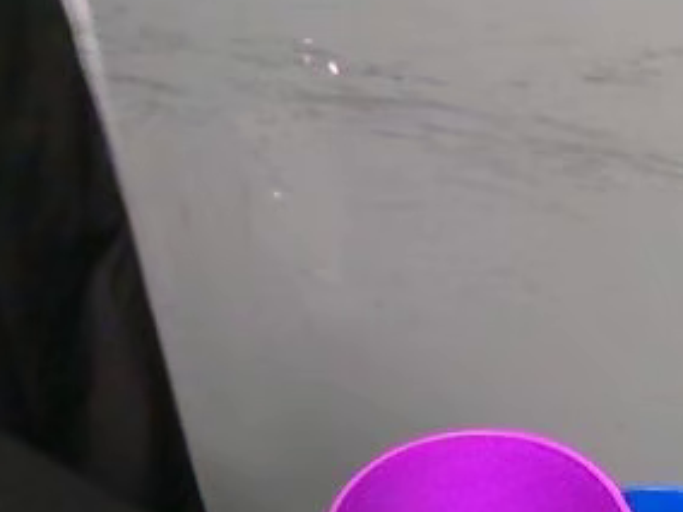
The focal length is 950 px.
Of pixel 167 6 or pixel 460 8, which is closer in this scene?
pixel 460 8

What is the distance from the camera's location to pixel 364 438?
2.734 feet

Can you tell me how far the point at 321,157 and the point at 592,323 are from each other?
24.9 cm

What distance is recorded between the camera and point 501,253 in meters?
0.641

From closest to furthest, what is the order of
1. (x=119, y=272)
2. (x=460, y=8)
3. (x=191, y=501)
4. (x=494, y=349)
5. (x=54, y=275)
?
1. (x=460, y=8)
2. (x=494, y=349)
3. (x=54, y=275)
4. (x=119, y=272)
5. (x=191, y=501)

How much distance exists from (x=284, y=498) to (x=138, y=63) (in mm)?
448

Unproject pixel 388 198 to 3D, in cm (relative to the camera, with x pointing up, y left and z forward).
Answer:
(4.2, -3.5, 69.9)

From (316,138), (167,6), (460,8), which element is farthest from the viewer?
(167,6)

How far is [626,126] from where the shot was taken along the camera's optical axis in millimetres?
539

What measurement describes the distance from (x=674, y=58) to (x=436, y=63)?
0.168 m

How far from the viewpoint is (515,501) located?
162 millimetres

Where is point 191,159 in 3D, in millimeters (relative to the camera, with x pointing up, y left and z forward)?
(85, 132, 857)

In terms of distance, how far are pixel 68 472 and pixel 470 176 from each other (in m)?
0.316

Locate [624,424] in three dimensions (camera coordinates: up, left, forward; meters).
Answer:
(-0.113, -0.190, 0.622)

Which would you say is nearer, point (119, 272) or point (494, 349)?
point (494, 349)

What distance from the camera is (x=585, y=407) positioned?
25.16 inches

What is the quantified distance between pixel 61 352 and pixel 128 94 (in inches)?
9.84

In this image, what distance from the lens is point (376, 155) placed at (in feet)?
2.263

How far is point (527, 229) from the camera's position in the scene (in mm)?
617

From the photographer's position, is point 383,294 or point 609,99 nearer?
point 609,99

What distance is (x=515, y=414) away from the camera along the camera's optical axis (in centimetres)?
68.8

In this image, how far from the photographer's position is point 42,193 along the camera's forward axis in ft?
2.830

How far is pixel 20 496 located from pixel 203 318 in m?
0.390
